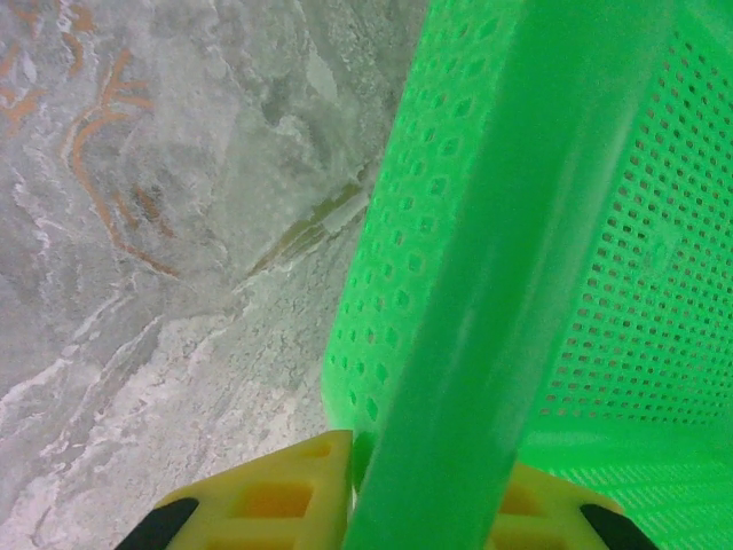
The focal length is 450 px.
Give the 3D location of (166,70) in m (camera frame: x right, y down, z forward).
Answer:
(-0.059, -0.059, 0.128)

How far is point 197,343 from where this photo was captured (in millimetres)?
147

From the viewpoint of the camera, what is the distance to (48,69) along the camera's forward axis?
0.12 metres

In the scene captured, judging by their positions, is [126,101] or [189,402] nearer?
[126,101]

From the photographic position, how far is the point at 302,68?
0.472 ft

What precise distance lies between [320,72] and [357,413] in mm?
110

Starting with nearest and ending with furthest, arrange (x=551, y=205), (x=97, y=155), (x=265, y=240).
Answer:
(x=551, y=205)
(x=97, y=155)
(x=265, y=240)

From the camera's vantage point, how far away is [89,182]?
126 millimetres

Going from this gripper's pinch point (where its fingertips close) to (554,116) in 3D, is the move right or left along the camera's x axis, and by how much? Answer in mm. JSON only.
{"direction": "right", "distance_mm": 19}

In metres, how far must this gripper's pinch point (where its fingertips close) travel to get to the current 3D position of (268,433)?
0.08

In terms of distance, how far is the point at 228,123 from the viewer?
0.452 feet

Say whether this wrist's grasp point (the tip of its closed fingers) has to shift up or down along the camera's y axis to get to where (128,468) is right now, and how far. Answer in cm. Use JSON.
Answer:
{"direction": "down", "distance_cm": 2.8}

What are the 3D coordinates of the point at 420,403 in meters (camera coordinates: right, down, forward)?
(0.006, 0.015, 0.052)

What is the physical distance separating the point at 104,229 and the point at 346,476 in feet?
0.34

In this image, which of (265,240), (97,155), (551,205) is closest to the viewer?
(551,205)

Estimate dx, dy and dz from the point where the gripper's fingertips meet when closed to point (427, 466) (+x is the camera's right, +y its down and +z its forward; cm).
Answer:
(0.5, -1.3, -4.2)

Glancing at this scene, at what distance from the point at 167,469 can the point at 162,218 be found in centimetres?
8.5

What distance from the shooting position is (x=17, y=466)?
0.13 m

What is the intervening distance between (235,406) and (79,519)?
0.06 meters

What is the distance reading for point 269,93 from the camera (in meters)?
0.14

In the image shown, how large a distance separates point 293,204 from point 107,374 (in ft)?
0.26

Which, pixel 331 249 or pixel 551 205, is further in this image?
pixel 331 249

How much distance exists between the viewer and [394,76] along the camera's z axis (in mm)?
156

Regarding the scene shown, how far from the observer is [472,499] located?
51 millimetres

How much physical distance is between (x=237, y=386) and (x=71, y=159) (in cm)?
8.6

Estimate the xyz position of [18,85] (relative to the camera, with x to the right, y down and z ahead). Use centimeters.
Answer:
(-9.1, -4.9, 11.5)

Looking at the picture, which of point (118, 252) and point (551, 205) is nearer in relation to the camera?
point (551, 205)
